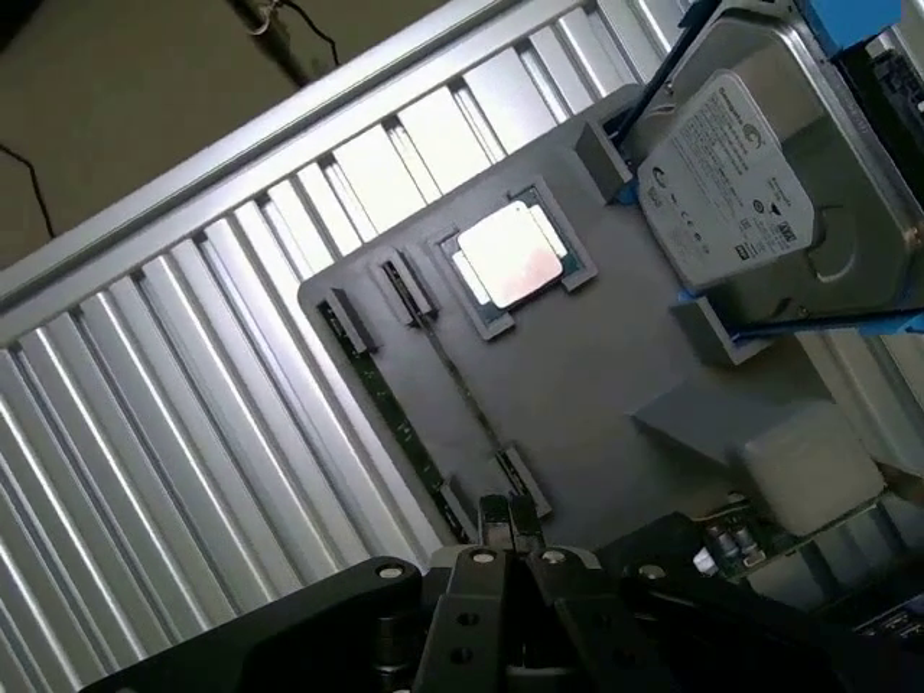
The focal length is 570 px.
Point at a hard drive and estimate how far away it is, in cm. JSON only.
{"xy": [738, 188], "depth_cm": 19.1}
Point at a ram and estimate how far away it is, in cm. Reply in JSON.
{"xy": [396, 420], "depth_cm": 27.4}
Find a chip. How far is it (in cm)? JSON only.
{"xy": [511, 257], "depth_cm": 27.3}
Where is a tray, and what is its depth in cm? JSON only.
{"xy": [578, 390], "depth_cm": 28.5}
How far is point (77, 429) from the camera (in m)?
0.308
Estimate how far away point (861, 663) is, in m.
0.075
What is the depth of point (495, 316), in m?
0.277
